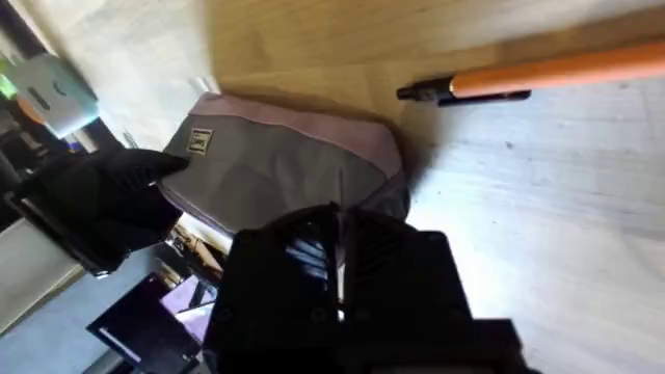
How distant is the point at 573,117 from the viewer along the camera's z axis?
15.9 centimetres

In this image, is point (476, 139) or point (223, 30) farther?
point (223, 30)

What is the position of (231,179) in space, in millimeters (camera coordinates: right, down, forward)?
(-70, -2, 251)

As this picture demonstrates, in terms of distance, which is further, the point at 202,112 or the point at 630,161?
the point at 202,112

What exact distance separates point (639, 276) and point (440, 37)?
0.15 meters

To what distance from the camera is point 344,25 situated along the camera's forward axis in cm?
21.0

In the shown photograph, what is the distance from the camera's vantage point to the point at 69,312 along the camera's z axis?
127.08 inches

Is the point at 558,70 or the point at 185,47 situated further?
the point at 185,47

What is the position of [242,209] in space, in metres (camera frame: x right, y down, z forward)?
(-0.057, 0.017, 0.231)

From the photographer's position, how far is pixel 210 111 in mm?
321

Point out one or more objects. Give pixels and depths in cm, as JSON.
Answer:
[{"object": "orange pen", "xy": [550, 72], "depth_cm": 14.8}, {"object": "bag", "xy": [281, 156], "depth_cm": 24.2}]

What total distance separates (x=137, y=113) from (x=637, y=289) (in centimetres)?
63.9

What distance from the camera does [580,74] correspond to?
14.1 cm

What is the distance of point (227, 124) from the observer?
0.29m

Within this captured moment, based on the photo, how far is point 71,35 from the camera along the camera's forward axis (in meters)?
0.57

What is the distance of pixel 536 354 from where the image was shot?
283 millimetres

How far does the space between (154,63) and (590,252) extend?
43.8 cm

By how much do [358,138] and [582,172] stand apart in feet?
0.37
